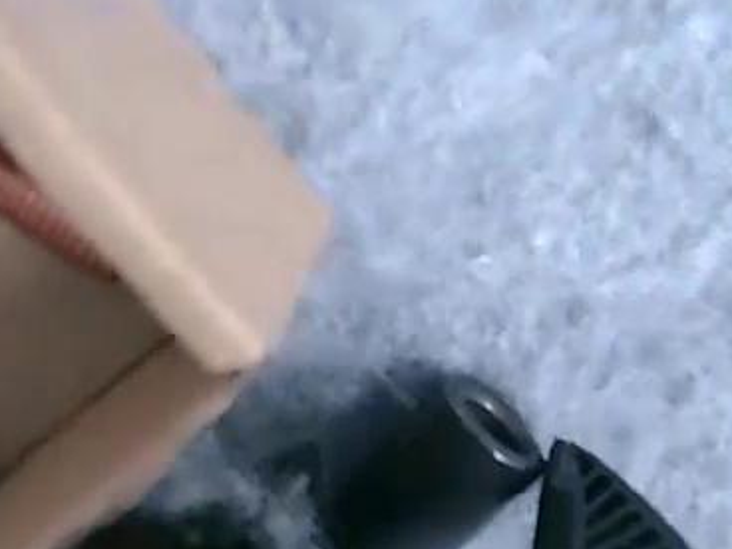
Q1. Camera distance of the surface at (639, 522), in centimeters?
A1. Approximately 10.6 centimeters

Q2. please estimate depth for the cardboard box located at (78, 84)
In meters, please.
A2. Approximately 0.073 meters

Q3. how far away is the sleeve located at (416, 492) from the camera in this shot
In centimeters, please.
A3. Approximately 11.6 centimeters

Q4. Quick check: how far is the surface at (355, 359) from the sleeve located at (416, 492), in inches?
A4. Approximately 0.8 inches

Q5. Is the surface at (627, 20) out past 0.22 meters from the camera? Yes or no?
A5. No

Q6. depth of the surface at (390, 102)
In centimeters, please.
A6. Approximately 11.4 centimeters

